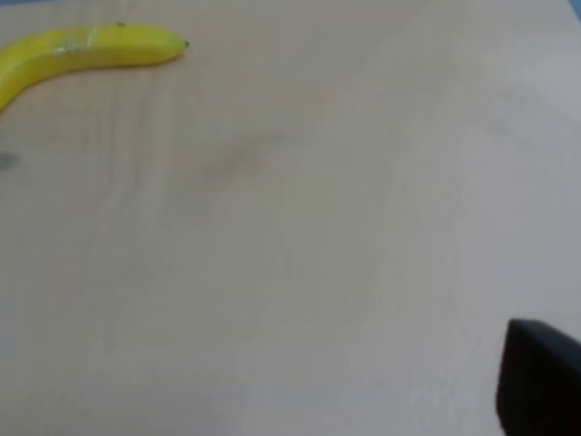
Which is the closer of the two, point <492, 261> or point <136, 150>? Answer in a sentence. -> Point <492, 261> is in front.
Along the viewing direction, how far away is point <500, 157> (metres)? A rough figure will do. Tell me briefly. -> Estimated at 0.49 m.
what is distance between point <544, 77> and point <80, 300>
[metres] A rough figure will do. Tell me briefly. -> Looks like 0.41 m.
What is the Euclidean distance between point <500, 157> and point <12, 218> (metres)? A rough figure will do. Answer in a sentence. -> That's roughly 0.37 m.
In this photo, does point <80, 300> lie less than 0.26 m from the point the shot was taken from? -> no
How far back from the lens is point <12, 218> (metres)? A rough figure will do. Answer in a sentence. -> That's 0.47 m.
